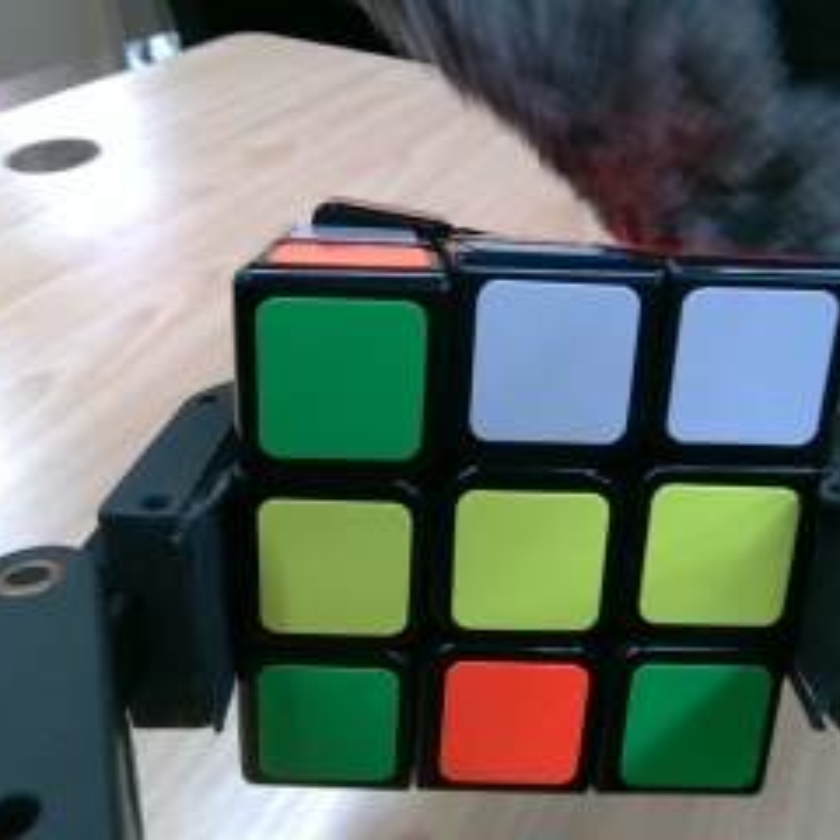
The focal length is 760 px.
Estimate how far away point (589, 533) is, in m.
0.081
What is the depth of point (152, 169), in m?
0.395
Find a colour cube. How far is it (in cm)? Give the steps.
Pixel: (537, 411)
Opposite edges: (234, 495), (811, 509)
Size in the image = √((811 − 234)² + (509 − 495)²) = 577 px
True size ≈ 6.1 cm
Distance from the camera = focal length × true size / size in the image = 760 × 6.1 / 577 = 8.0 cm
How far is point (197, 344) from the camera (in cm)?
27.5
